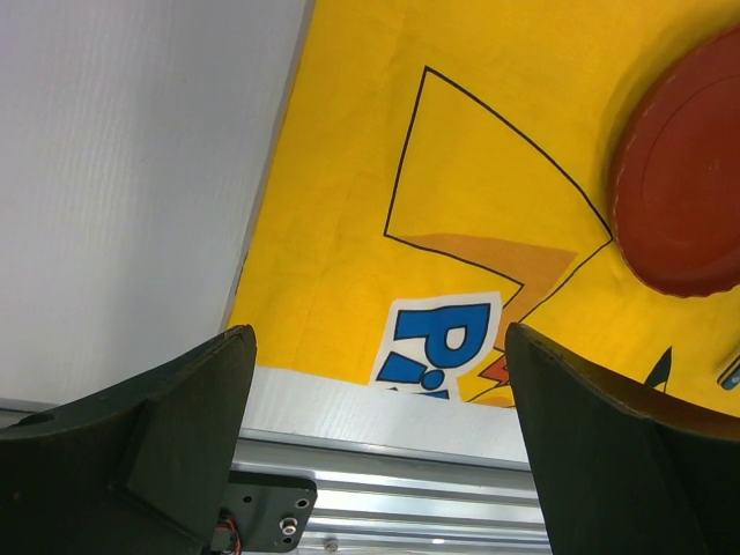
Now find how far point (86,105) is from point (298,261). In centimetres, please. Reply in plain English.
Estimated: 12.5 centimeters.

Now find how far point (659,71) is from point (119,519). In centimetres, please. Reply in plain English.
Estimated: 31.4 centimeters.

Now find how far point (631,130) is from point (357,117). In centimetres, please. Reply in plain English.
Estimated: 15.8 centimeters.

